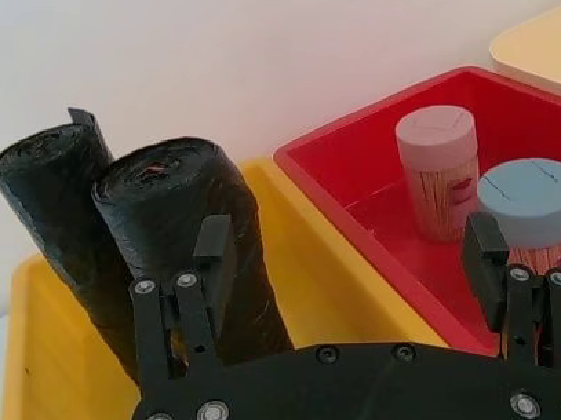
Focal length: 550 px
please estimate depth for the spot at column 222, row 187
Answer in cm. 20 centimeters
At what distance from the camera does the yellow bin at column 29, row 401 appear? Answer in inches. 11 inches
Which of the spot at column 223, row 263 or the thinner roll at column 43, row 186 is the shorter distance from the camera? the spot at column 223, row 263
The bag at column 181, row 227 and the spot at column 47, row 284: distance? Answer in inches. 9 inches
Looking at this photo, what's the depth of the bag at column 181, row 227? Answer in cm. 19 centimeters
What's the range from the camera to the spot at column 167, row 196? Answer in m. 0.19 meters
